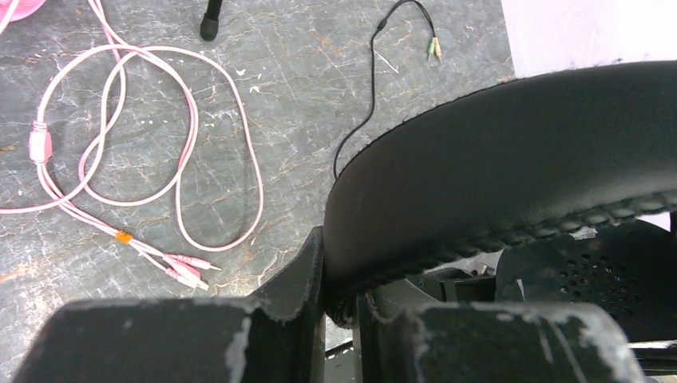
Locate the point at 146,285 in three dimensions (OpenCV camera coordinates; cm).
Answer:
(-19.1, 9.0, 33.2)

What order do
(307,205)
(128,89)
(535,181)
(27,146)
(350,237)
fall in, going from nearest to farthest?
(535,181)
(350,237)
(27,146)
(128,89)
(307,205)

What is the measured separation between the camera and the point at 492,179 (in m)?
0.06

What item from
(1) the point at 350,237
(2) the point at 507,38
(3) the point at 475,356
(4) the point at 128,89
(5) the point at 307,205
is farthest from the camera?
(2) the point at 507,38

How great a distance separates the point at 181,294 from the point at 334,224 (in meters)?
0.32

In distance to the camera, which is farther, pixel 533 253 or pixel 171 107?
pixel 171 107

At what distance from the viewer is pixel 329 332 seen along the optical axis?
43.0 cm

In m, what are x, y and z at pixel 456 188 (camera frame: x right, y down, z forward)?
(0.022, -0.001, 0.067)

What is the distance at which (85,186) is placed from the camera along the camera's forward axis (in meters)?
0.31

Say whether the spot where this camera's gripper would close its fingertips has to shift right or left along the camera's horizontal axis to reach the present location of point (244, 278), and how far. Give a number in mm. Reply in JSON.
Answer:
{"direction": "left", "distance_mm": 108}

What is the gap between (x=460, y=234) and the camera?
0.06m

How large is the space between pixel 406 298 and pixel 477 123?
0.133ft

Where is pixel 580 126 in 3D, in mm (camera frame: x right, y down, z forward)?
(42, -12, 60)

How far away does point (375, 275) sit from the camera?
7.5 cm

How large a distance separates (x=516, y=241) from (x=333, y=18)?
1.651 ft

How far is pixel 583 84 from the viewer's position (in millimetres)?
63

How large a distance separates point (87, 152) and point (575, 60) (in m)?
0.81

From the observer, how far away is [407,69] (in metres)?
0.56

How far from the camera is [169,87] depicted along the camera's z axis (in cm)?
36.4

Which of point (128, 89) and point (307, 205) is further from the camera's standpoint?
point (307, 205)

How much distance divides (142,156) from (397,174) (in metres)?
0.34

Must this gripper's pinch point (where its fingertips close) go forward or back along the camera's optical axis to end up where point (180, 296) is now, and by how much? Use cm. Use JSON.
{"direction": "forward", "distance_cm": 19.8}

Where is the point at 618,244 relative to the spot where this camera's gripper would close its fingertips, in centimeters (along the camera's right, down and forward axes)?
(13.1, 0.6, 1.1)

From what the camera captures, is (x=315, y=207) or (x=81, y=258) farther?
(x=315, y=207)

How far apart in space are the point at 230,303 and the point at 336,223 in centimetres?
5.5

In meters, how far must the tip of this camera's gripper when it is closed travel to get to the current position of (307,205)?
0.29

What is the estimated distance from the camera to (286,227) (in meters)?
0.42
